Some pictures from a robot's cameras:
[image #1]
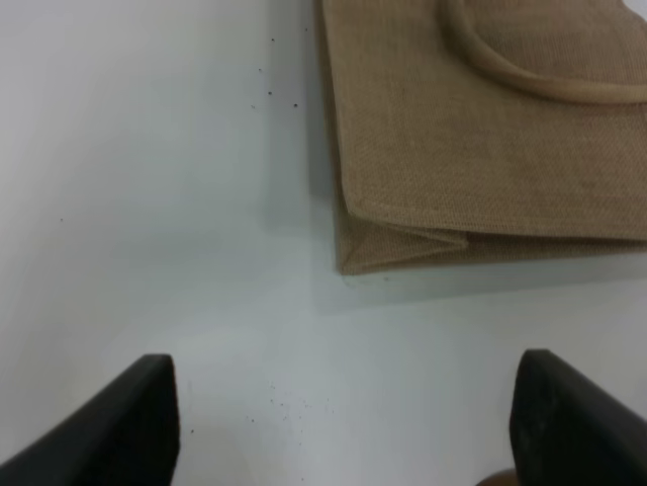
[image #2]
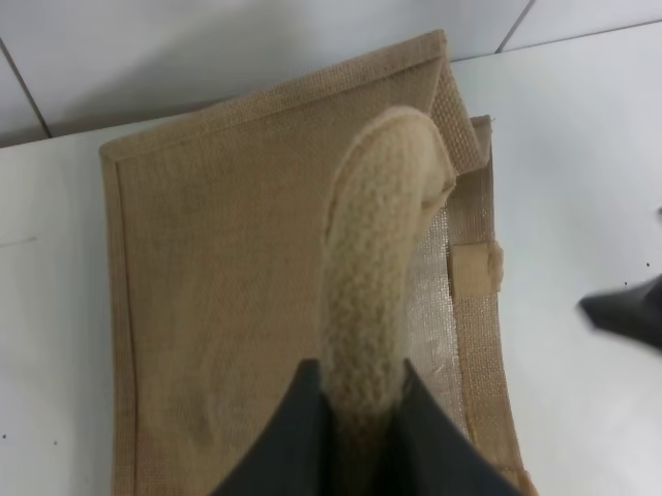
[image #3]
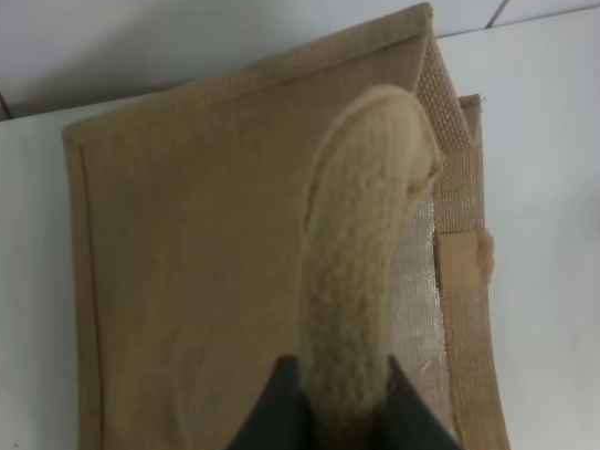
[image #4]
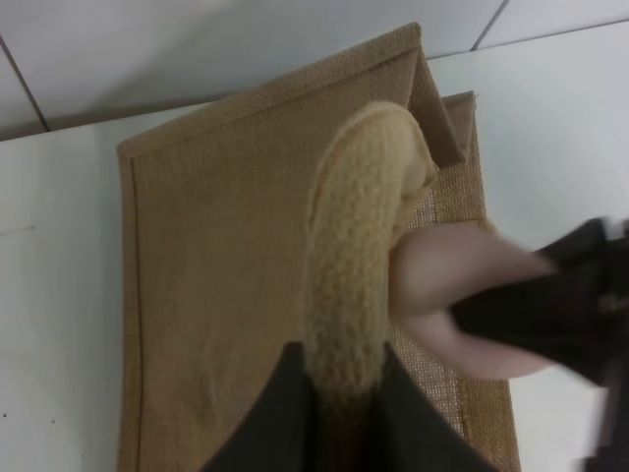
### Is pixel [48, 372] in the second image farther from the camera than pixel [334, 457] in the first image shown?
yes

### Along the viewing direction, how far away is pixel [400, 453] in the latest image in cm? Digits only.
8.1

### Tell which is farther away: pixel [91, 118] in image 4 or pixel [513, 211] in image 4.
pixel [513, 211] in image 4

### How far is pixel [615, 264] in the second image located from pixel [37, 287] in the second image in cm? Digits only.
46.9

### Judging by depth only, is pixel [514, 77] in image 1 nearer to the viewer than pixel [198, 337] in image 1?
no

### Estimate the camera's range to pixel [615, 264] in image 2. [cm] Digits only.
55.9

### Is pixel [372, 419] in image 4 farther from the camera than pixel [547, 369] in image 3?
no

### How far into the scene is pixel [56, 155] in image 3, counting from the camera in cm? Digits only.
47.2

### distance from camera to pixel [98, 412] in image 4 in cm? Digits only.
42.8

